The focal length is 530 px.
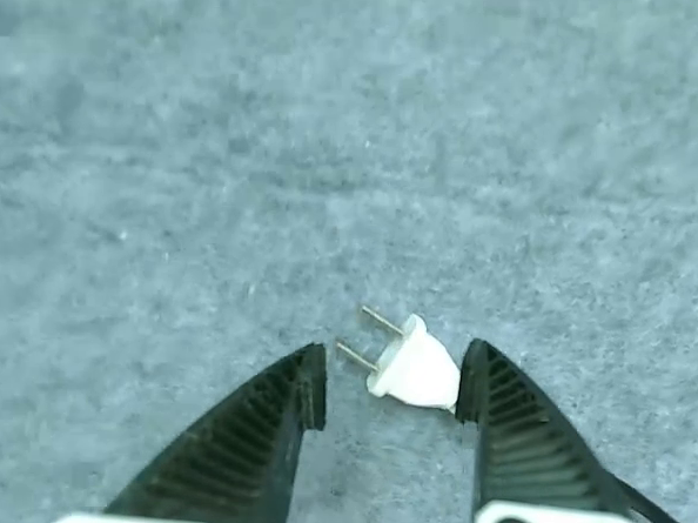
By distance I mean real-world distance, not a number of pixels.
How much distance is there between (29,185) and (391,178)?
0.096 meters

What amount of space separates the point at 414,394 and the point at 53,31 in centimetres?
13.3

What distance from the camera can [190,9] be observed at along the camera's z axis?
13.6cm

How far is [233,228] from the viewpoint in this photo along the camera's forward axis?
148mm

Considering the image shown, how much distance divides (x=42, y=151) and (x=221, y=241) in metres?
0.051

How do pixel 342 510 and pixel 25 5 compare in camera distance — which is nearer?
pixel 25 5

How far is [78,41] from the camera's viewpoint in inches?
5.35

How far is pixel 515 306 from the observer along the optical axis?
0.158m

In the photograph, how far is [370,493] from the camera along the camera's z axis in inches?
6.59

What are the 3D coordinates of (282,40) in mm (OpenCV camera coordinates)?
(-17, -57, 138)

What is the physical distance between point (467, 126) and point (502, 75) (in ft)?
0.053

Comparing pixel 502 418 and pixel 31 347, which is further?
pixel 31 347

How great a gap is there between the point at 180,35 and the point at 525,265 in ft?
0.371

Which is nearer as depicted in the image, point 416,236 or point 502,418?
point 502,418

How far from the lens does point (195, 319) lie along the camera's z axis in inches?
6.00

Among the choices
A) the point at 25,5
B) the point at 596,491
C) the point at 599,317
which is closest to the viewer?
the point at 596,491

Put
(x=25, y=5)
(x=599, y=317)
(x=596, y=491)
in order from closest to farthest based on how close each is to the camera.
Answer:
(x=596, y=491)
(x=25, y=5)
(x=599, y=317)

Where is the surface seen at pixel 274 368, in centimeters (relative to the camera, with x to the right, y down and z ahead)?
(-1.6, 2.3, 11.6)

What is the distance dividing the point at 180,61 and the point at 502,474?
12.2cm

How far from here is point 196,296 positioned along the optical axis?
15.1 cm

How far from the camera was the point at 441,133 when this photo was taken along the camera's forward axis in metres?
0.146

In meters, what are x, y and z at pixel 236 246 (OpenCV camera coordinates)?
(-0.031, -0.004, 0.149)

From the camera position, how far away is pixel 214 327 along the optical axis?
6.04 inches
